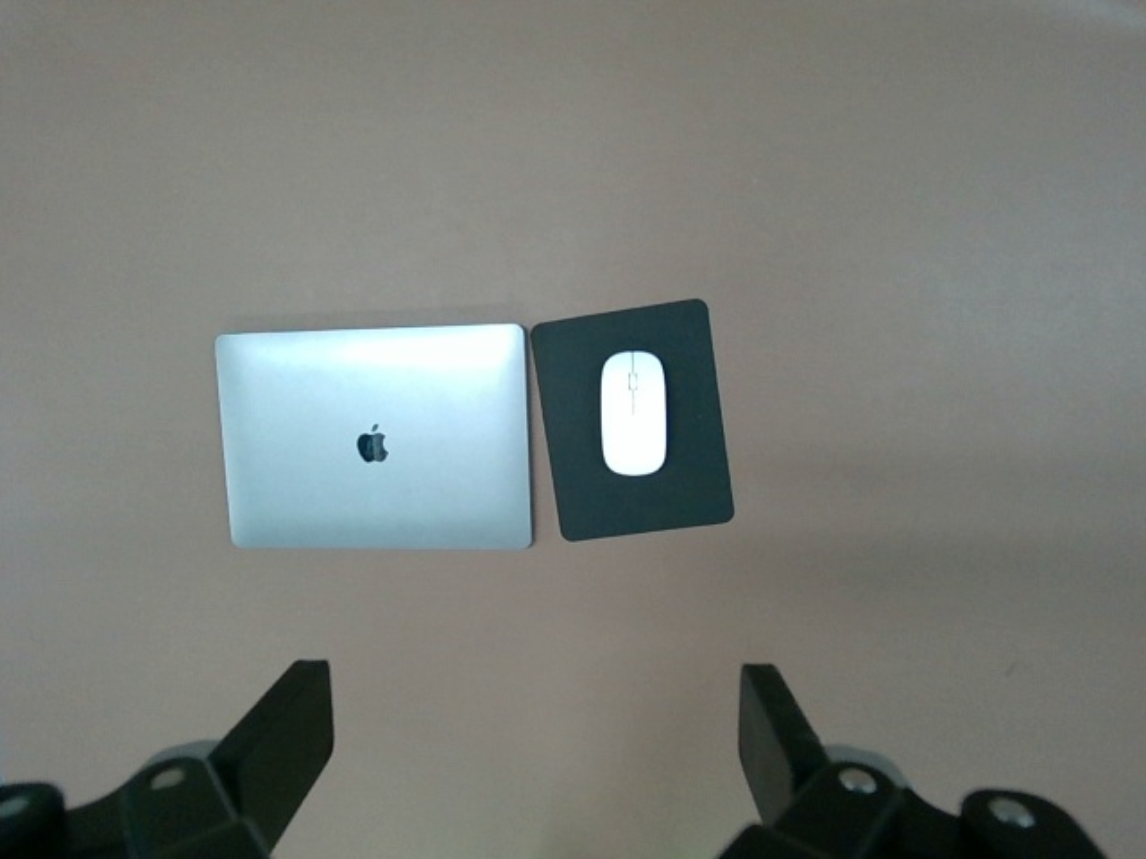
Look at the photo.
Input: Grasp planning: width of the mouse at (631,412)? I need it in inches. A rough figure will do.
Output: 2 in
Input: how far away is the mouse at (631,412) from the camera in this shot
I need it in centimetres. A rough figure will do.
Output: 62 cm
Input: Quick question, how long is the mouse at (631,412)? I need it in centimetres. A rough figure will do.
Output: 11 cm
